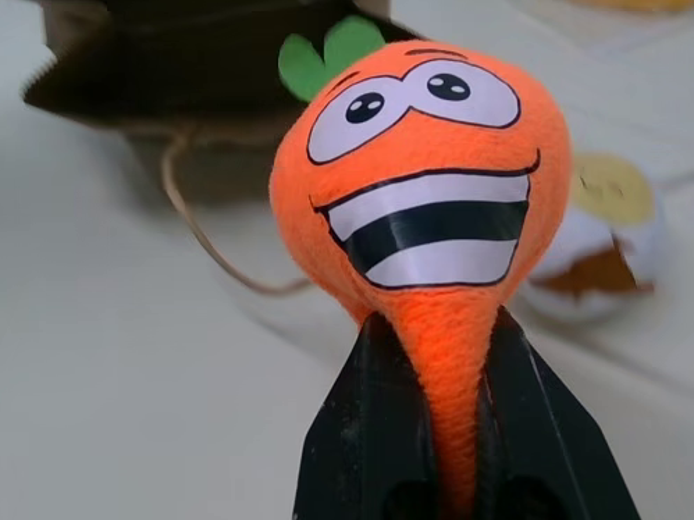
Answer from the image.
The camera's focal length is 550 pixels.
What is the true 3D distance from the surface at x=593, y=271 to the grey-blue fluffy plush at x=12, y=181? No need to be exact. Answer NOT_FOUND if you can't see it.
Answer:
NOT_FOUND
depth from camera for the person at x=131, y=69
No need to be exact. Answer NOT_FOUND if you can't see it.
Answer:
NOT_FOUND
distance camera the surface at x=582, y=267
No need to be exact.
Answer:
about 191 mm
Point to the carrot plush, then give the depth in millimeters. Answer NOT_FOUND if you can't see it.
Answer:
x=419, y=221, 81 mm
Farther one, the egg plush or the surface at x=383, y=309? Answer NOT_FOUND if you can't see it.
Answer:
the egg plush
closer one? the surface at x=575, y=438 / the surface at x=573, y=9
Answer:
the surface at x=575, y=438
